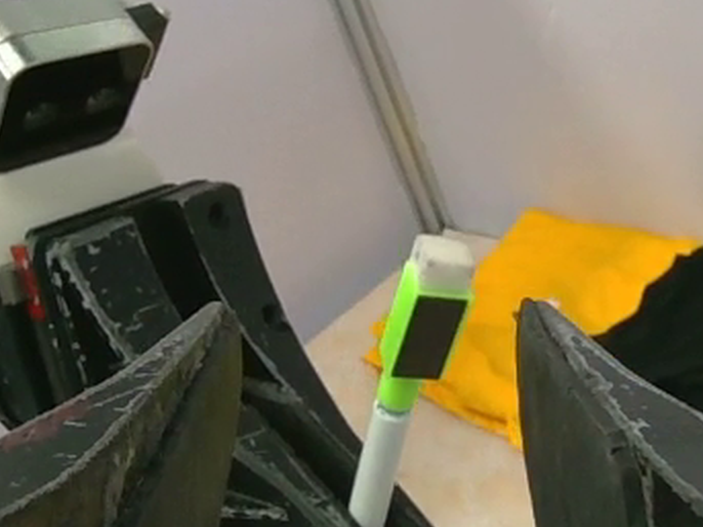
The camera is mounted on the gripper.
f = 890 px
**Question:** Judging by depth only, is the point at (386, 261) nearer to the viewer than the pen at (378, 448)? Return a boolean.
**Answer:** False

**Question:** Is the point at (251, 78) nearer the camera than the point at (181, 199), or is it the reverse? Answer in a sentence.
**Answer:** Of the two, the point at (251, 78) and the point at (181, 199), the one nearest the camera is the point at (181, 199).

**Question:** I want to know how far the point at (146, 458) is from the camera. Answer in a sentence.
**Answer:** The image puts the point at (146, 458) at a depth of 9.5 cm.

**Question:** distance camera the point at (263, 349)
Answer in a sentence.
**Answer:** The point at (263, 349) has a depth from the camera of 24.3 cm.

